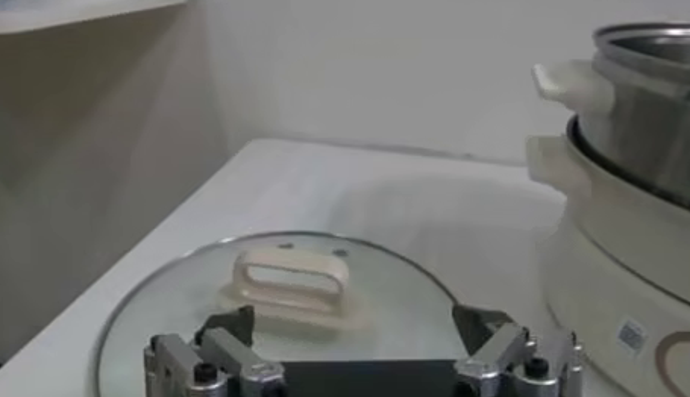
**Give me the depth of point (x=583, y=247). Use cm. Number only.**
35.7

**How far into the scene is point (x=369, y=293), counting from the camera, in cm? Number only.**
42.8

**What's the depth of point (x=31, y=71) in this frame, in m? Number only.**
0.825

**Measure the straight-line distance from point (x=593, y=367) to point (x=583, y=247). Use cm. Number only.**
8.7

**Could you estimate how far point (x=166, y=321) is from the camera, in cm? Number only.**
39.0

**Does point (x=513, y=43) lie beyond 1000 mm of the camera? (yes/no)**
no

